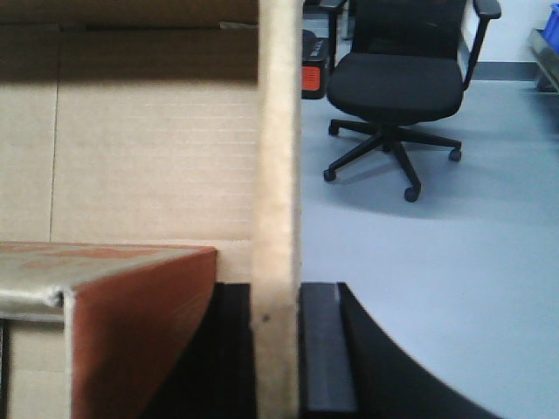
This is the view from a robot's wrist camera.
**What depth would a depth sensor at the camera report for point (148, 194)? I need it in metres.**
0.273 m

**So how far away from us is point (289, 281) in this picture? I need it in metres.**
0.085 m

**I want to know how far point (218, 294) is from the camera. I need it in metres.**
0.098 m

**Check: point (251, 34) nearer than 0.5 m to camera?**
yes

**What is the distance between the camera and point (248, 243)? I need it in metres.**
0.266 m

**Estimate how far point (251, 34) lies from point (248, 243) in the physical scene. I need it in metres.**
0.133 m

